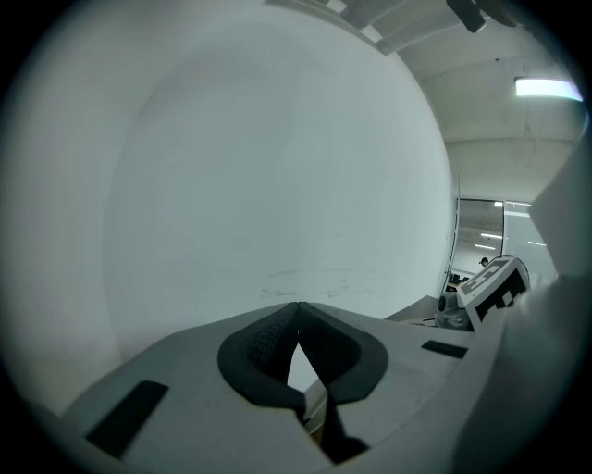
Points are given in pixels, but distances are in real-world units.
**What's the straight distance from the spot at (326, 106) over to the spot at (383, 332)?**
34.1 centimetres

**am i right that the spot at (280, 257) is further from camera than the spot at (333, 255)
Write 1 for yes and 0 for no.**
0

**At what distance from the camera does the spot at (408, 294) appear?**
54.1 centimetres

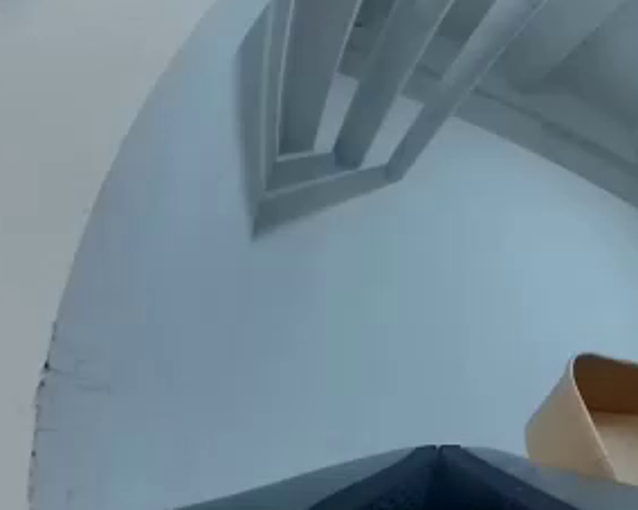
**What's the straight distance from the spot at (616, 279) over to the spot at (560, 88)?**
177.1 centimetres

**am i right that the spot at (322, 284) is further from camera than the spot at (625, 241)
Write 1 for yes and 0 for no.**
0

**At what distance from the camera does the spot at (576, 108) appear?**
225.6 centimetres

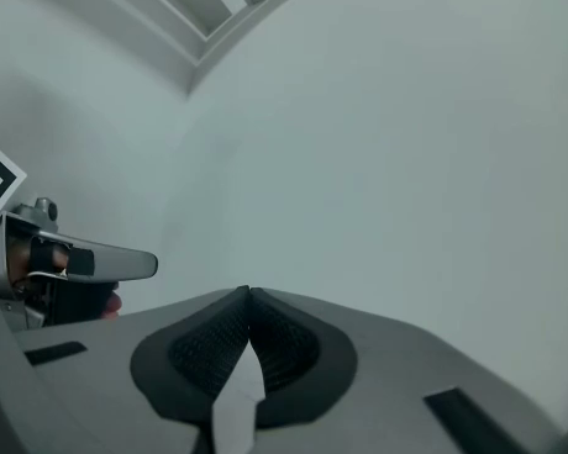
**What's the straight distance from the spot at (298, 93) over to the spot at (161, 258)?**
47.9 centimetres

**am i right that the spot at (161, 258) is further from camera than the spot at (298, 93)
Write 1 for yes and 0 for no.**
1

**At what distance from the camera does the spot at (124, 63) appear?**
25.5 centimetres

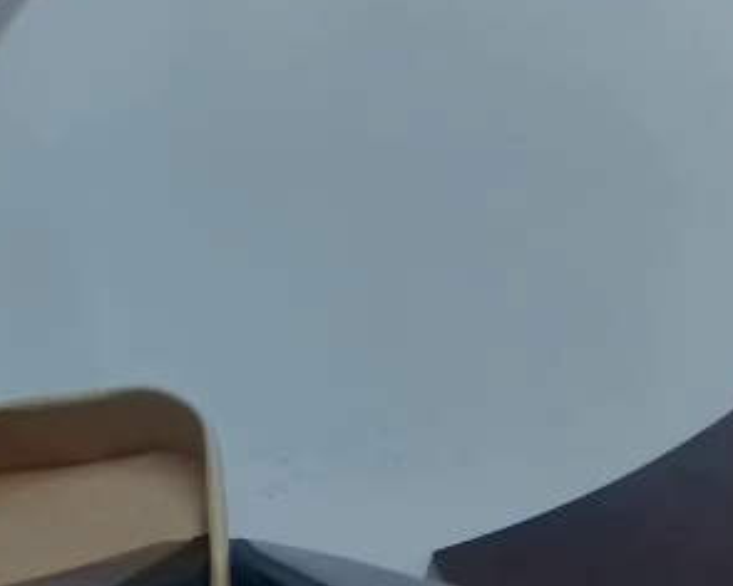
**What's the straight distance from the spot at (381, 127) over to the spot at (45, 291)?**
50.4 centimetres

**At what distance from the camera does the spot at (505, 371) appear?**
47.7 centimetres

